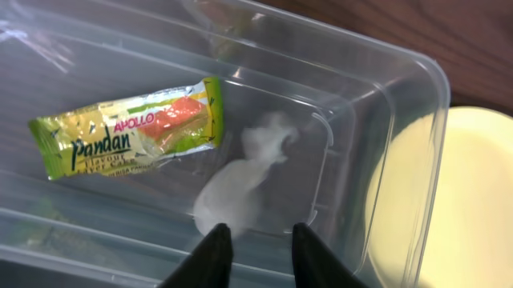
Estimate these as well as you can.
Input: In this image, is the green-and-orange snack wrapper near <132, 128> narrower than 34 mm?
[A] Yes
[B] No
Output: B
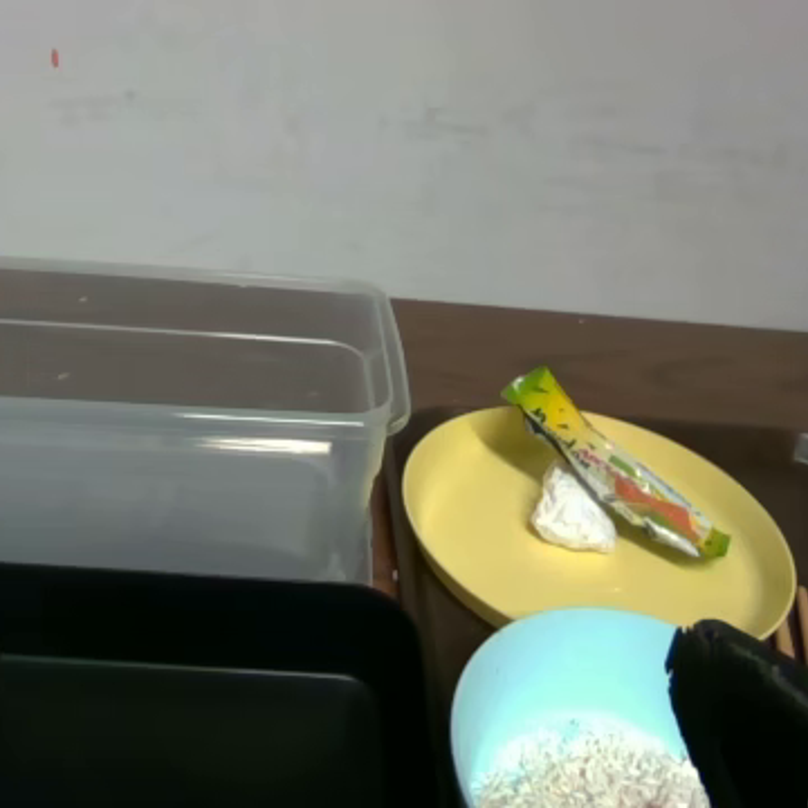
Input: In this image, is the white scrap near <575, 515> narrower than 84 mm?
[A] Yes
[B] No
Output: A
